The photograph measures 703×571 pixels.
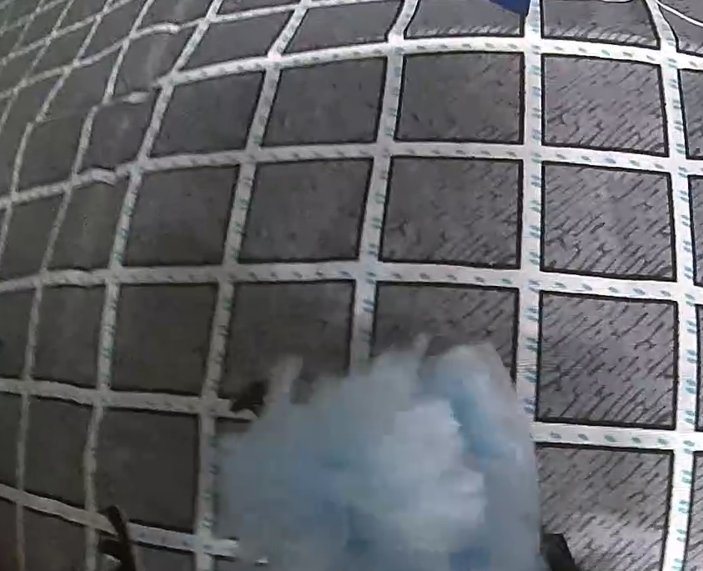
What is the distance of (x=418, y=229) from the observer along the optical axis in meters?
0.138

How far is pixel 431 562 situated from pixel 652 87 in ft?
0.482

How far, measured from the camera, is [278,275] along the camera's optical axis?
0.144m

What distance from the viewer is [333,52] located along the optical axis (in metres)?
0.168

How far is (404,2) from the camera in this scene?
6.73 inches

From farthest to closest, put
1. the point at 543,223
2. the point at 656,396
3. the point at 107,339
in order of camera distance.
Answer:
the point at 107,339
the point at 543,223
the point at 656,396

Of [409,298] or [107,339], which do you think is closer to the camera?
[409,298]

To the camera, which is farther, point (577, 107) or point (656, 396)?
point (577, 107)

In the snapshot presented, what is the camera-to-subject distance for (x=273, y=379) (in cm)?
13.5

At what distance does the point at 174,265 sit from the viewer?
155 millimetres

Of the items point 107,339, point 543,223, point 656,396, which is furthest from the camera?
point 107,339

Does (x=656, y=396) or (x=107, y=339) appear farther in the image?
(x=107, y=339)

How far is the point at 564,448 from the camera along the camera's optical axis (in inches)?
4.36

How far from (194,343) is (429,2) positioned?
140mm

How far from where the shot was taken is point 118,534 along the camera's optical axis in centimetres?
13.3

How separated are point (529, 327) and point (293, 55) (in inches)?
4.93

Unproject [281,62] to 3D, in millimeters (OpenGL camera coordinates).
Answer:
(-28, 80, -172)

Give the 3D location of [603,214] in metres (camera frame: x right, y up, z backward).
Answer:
(0.065, 0.022, -0.126)

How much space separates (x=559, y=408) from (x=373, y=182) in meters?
0.080

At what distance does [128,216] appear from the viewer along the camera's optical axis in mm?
166

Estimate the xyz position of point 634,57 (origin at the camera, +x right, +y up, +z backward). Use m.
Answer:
(0.083, 0.080, -0.137)

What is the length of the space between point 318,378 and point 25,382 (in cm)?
11.6

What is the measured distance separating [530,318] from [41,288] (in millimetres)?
170
